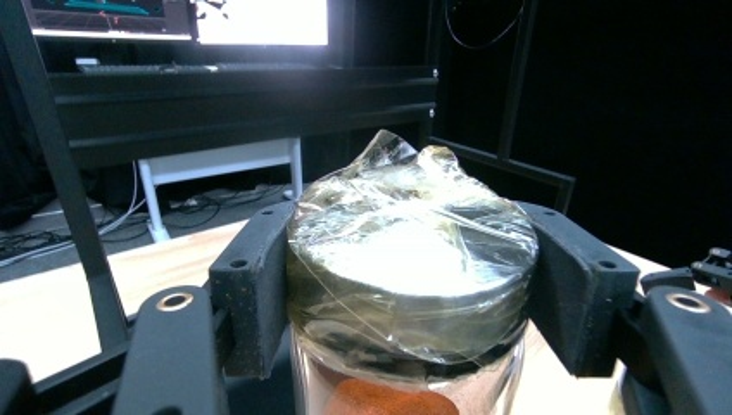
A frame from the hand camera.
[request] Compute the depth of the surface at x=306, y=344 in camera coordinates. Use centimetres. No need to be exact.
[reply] 8 centimetres
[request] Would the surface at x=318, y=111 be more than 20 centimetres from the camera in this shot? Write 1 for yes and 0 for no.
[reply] 1
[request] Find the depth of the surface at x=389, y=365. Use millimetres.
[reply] 74 millimetres
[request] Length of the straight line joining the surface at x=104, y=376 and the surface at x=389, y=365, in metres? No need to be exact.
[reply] 0.05 metres
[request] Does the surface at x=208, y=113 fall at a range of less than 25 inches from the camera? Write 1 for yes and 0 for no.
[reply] 1
